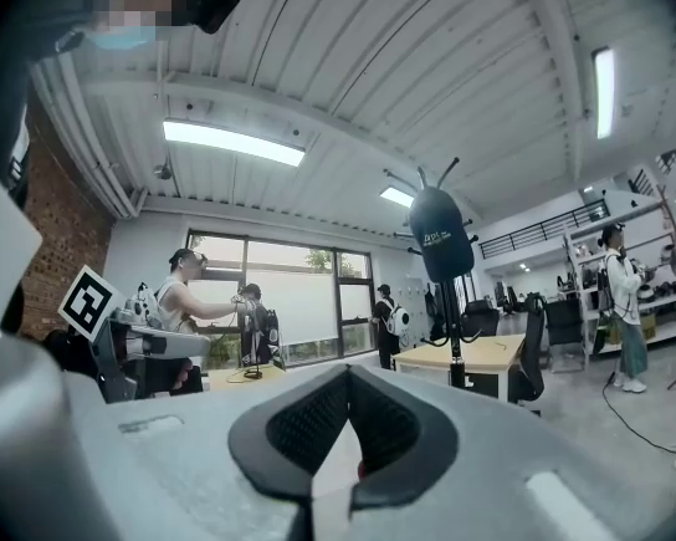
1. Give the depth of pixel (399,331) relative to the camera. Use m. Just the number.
2.73
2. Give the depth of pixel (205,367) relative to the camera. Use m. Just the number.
2.35
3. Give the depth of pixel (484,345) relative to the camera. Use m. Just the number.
1.37
